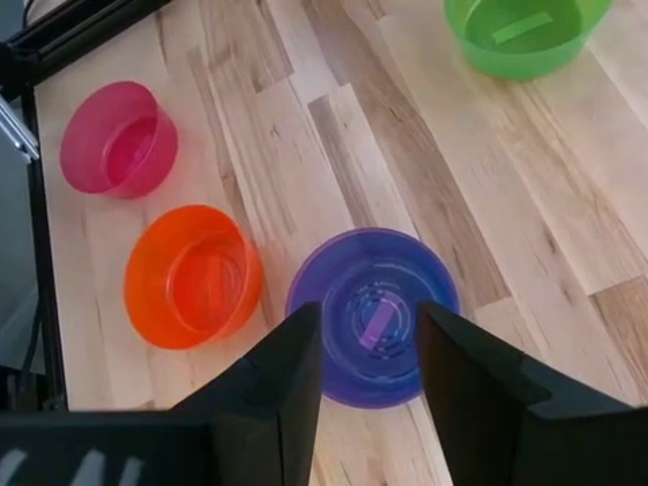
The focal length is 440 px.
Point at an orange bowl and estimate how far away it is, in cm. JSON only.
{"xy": [193, 269], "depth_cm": 40.4}
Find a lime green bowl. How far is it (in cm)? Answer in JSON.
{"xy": [520, 35], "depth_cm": 36.1}
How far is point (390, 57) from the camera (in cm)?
39.6
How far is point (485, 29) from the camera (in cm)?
37.3
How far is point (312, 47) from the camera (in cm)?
42.7
